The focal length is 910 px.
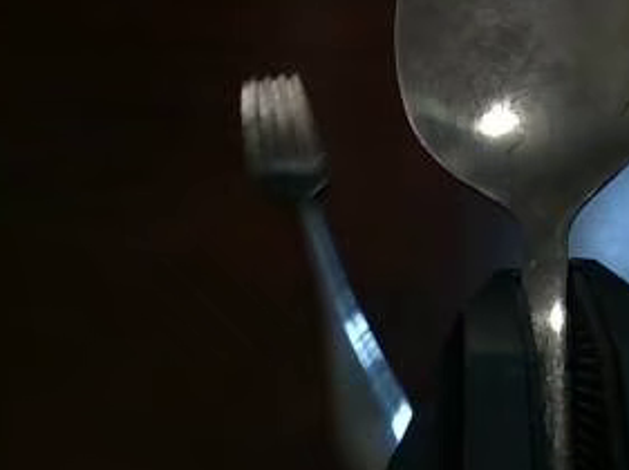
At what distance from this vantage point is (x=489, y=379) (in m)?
0.082

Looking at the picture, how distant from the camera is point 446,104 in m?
0.134

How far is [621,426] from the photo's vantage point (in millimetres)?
78

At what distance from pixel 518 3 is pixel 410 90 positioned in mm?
21

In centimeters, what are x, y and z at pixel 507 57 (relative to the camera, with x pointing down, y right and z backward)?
(-2.6, 2.8, -12.9)

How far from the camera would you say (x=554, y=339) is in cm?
10.1

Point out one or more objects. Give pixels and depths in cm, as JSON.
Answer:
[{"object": "spoon", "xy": [538, 10], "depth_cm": 12.8}]

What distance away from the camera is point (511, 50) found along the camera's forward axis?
0.129m

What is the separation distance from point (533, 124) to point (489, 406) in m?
0.059

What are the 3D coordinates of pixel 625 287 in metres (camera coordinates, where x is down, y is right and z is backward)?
(0.006, 0.035, -0.100)

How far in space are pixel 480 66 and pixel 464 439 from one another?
0.069 m

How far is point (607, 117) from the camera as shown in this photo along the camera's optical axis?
4.93 inches

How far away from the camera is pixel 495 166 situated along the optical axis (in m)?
0.128

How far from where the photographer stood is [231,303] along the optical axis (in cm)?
21.6
